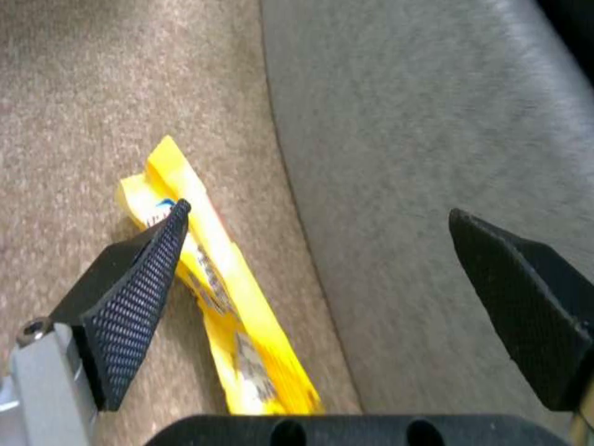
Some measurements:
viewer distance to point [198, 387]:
207 mm.
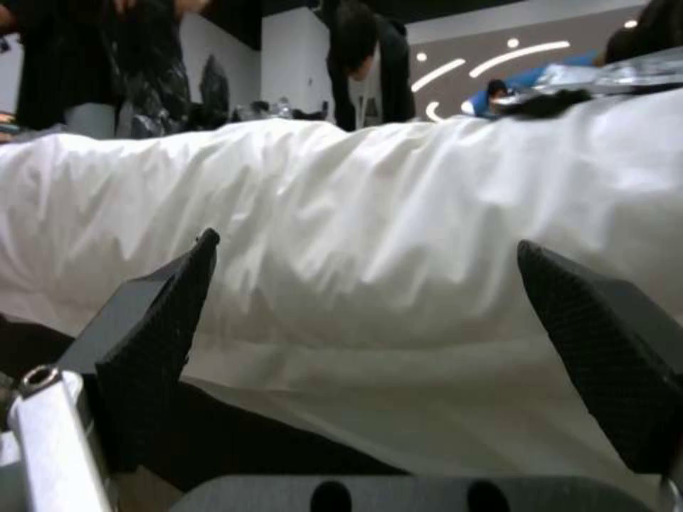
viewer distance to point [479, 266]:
211 mm.
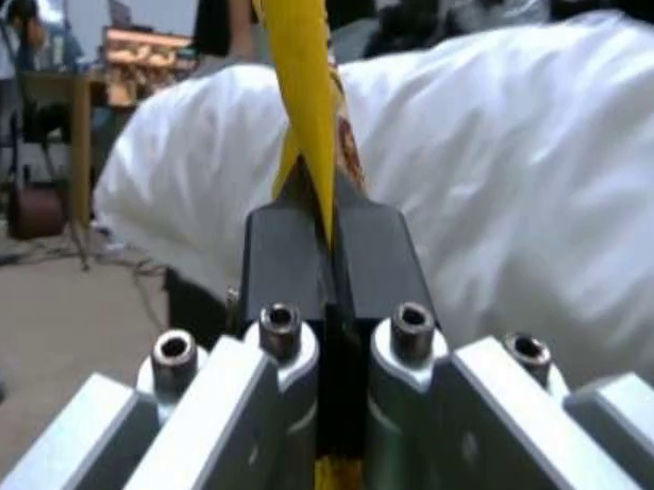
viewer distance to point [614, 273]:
225 mm.
